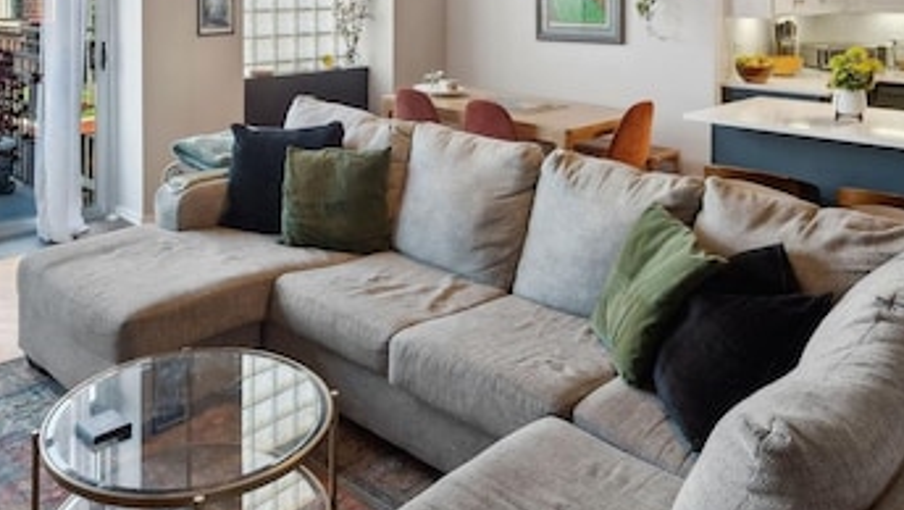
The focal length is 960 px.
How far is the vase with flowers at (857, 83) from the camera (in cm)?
452.7
